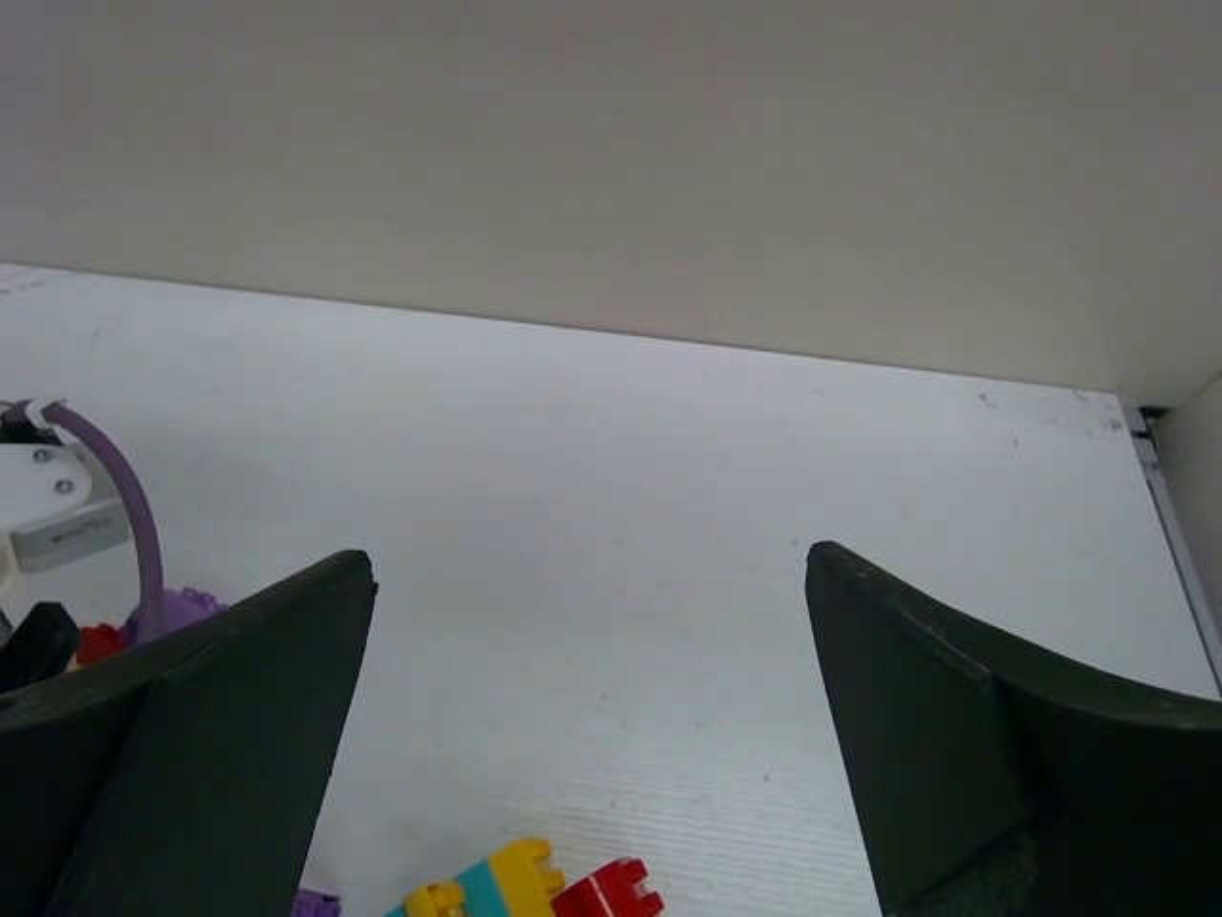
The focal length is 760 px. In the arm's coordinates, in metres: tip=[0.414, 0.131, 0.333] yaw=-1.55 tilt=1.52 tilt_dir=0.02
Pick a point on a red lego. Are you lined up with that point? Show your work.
Red lego: at (617, 877)
Spot straight below the gripper: (580, 853)
Gap right in the picture ≈ 0.018 m
Gap up in the picture ≈ -0.019 m
Picture right, in the arm's axes = (cos(yaw), sin(yaw)) = (cos(-1.55), sin(-1.55)) = (0.021, -1.000)
Picture up, in the arm's axes = (-sin(yaw), cos(yaw)) = (1.000, 0.021)
Move = gap right * picture right + gap up * picture up = 0.018 * (0.021, -1.000) + (-0.019) * (1.000, 0.021) = (-0.019, -0.018) m
New position = tip + move = (0.414, 0.131) + (-0.019, -0.018) = (0.395, 0.113) m
Distance to move = sqrt((-0.019)^2 + (-0.018)^2) = 0.026 m
Lined up (within 0.02 m)? 0.026 >= 0.02, so no
